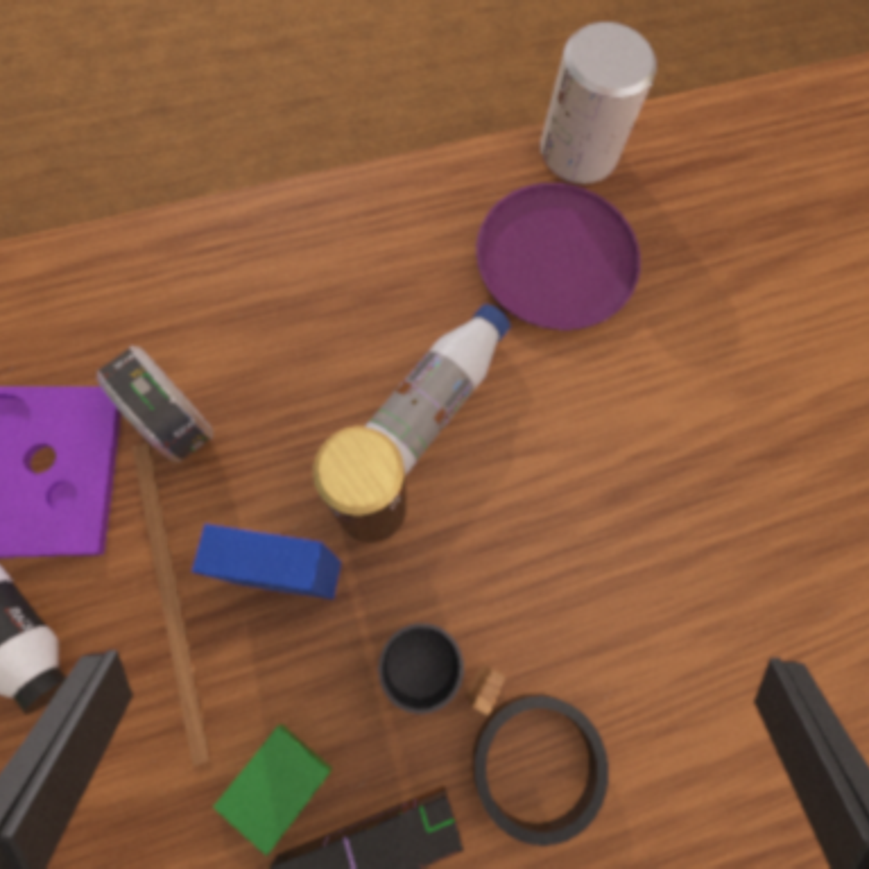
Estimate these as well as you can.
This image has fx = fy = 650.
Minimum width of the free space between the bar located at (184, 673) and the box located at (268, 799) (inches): 0.9
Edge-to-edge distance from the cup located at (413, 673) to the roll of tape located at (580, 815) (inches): 1.4
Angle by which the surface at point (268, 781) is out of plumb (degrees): 90
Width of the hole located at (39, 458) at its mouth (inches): 0.9
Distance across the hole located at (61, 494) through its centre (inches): 0.9
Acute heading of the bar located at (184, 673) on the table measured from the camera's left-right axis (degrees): 73
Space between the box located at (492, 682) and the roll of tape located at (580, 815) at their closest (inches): 0.4
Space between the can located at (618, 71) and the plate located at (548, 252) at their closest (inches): 0.4
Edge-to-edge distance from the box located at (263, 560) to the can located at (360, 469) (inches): 0.7
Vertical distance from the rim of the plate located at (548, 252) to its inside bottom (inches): 0.4
